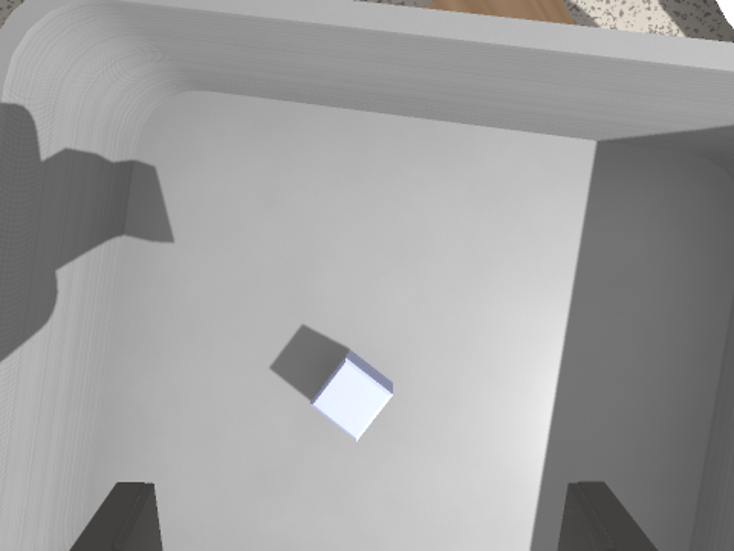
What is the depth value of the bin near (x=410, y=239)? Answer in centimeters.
Approximately 23 centimeters.
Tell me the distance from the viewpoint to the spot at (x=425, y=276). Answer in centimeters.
Approximately 23 centimeters.
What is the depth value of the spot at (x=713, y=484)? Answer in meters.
Roughly 0.22 meters from the viewpoint.
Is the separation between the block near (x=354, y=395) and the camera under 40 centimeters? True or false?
True
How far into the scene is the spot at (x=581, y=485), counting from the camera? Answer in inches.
It's about 4 inches away.
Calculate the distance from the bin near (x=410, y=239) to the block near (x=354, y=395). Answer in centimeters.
Roughly 7 centimeters.
